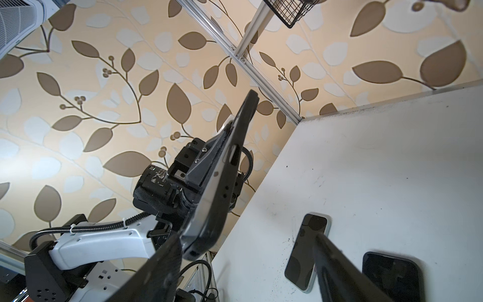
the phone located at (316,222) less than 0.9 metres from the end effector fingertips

Yes.

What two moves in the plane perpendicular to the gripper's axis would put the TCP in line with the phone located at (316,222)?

Right: 0.167 metres; down: 0.246 metres.

